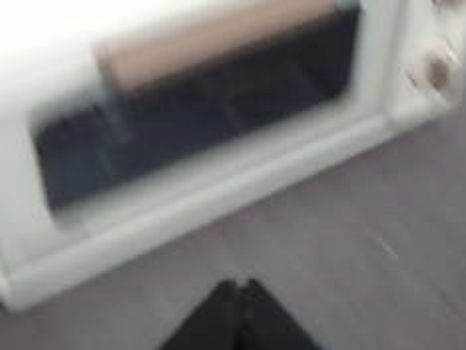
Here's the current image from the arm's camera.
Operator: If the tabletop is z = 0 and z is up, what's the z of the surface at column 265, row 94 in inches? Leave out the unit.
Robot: 3.9
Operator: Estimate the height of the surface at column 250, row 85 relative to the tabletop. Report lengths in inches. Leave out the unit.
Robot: 4.4
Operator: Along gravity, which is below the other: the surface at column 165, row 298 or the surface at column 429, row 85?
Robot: surface at column 165, row 298
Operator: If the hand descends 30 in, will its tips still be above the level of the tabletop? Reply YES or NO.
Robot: NO.
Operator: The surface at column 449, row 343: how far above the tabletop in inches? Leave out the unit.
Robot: 0.0
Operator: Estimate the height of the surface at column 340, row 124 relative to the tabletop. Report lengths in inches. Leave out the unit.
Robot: 1.6
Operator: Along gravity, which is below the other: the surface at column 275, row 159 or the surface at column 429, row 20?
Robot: surface at column 275, row 159
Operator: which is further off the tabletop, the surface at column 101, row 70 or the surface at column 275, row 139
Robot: surface at column 101, row 70
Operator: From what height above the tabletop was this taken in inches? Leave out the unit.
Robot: 19.6
